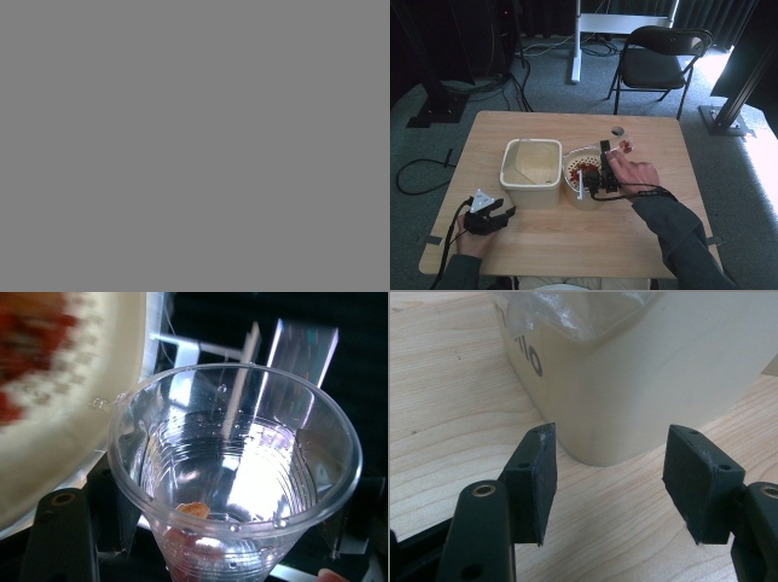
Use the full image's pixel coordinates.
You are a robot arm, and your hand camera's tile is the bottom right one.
1. The cream bin at column 634, row 370 closer than the surface at column 570, row 550?
Yep.
2. How far off is the surface at column 760, row 305 from whoever took this picture?
Approx. 9.7 centimetres.
3. How far does the camera sit from the surface at column 658, row 479?
Approx. 14.9 centimetres.
4. distance the cream bin at column 634, row 370 and the surface at column 650, row 569
Approx. 9.2 centimetres.
5. camera to the surface at column 522, row 350 distance pls
Approx. 14.4 centimetres.
6. how much deeper in the frame is the surface at column 587, row 454 than the surface at column 576, row 315
Approx. 7.0 centimetres.
7. Estimate the real-world distance between the surface at column 570, row 550 and the surface at column 587, row 454.
Approx. 4.9 centimetres.
8. Is the surface at column 650, row 569 more distant from the camera than 5.4 centimetres?
Yep.
